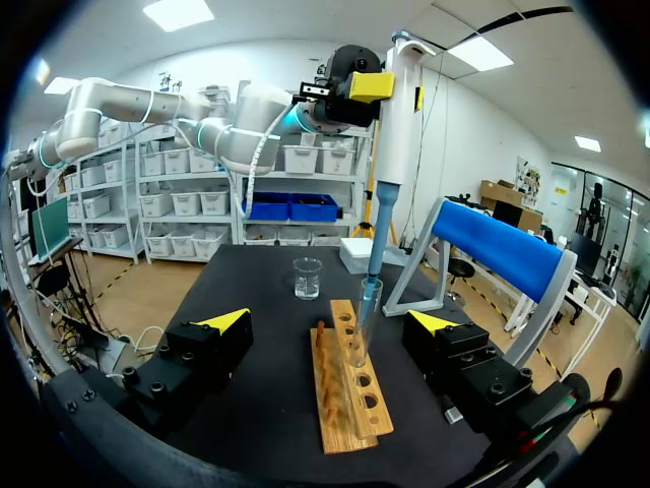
- In terms of depth, which comes first from the camera: the rack near (350, 398) or pixel (372, 190)?
A) pixel (372, 190) B) the rack near (350, 398)
- B
- Give me the depth of pixel (431, 302).
A) 47 centimetres B) 31 centimetres
- A
- What is the depth separation between pixel (402, 311) and pixel (161, 300), the farther of the two?
A) 47 centimetres B) 13 centimetres C) 90 centimetres D) 25 centimetres
- C
- Tell me the distance from the viewpoint to pixel (307, 138).
A) 339 centimetres B) 738 centimetres C) 72 centimetres D) 156 centimetres
- D
- In this picture, how far from the camera is pixel (467, 162)?
A) 254 centimetres B) 146 centimetres
- A
- Report the depth value at pixel (239, 389).
A) 40 centimetres B) 24 centimetres C) 15 centimetres D) 9 centimetres
- B
- Between pixel (307, 138) and the rack near (350, 398), what's the distance?
A) 272 centimetres B) 105 centimetres C) 65 centimetres D) 169 centimetres
- D
